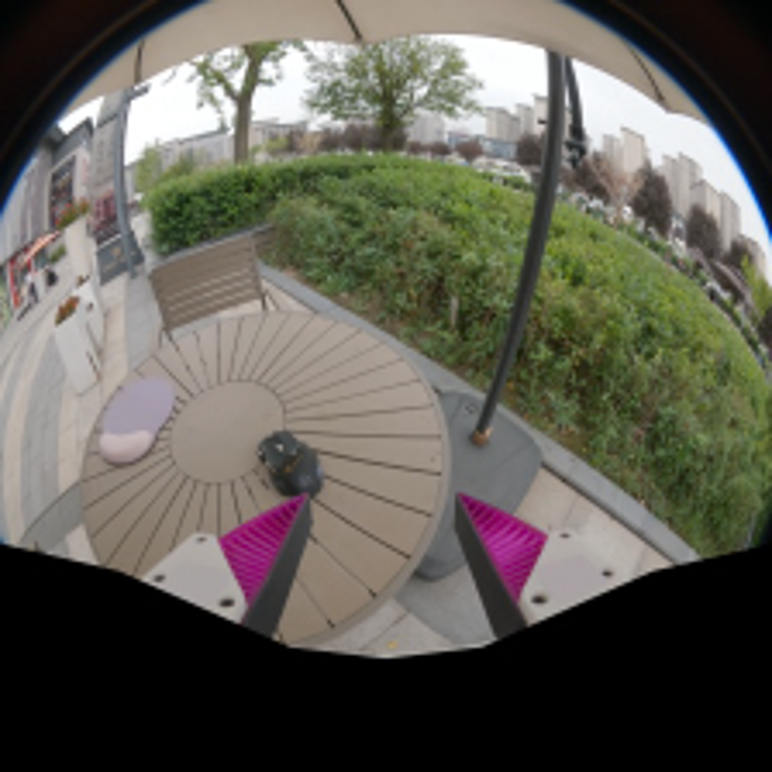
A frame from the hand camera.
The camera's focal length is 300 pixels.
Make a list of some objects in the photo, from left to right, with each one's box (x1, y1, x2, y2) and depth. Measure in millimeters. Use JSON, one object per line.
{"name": "wooden slat chair", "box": [148, 227, 276, 341], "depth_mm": 1086}
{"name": "gray umbrella base", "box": [414, 389, 541, 582], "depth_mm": 1201}
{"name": "black umbrella pole", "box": [472, 52, 565, 445], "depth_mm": 747}

